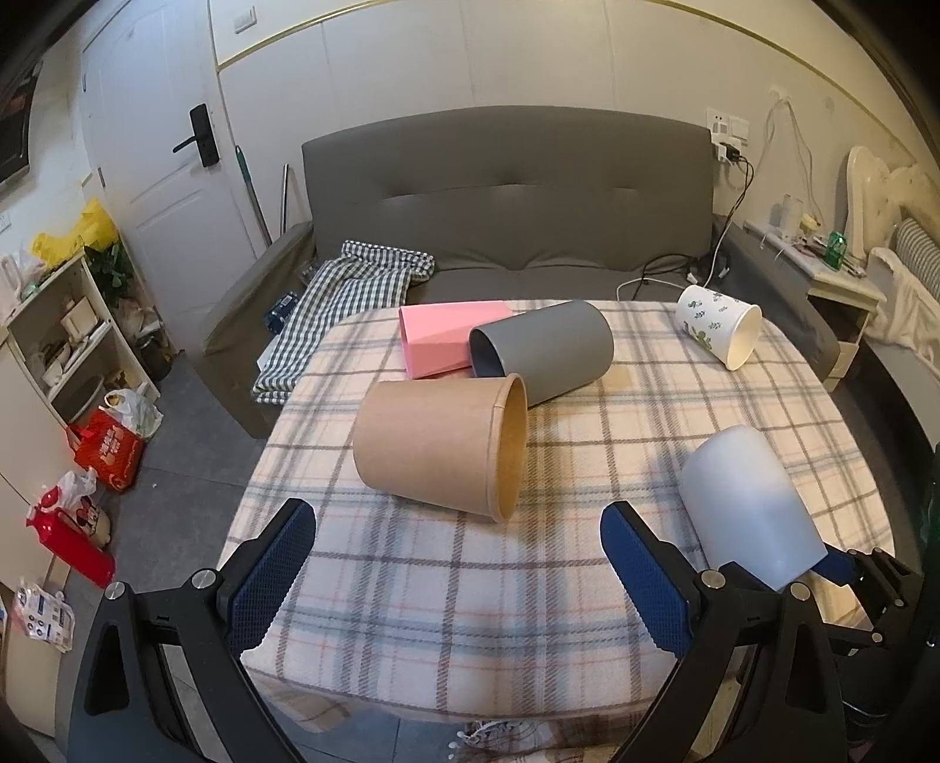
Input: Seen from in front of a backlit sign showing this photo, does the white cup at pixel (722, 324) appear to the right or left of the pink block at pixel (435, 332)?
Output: Right
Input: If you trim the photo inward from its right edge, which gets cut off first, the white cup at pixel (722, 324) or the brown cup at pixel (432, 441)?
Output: The white cup
